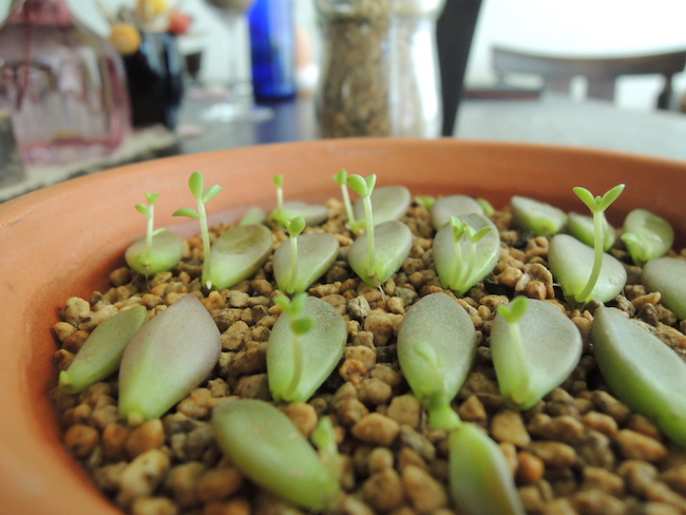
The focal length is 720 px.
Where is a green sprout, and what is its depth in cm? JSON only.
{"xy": [597, 232], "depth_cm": 10.2}
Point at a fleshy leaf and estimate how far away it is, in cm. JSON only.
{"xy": [437, 354], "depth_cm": 9.1}
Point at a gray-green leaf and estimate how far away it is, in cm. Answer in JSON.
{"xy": [273, 453], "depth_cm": 7.8}
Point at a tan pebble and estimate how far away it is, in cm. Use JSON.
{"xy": [640, 446], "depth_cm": 8.1}
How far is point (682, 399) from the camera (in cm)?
8.3
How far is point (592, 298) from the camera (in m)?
0.106
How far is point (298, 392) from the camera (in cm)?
8.7
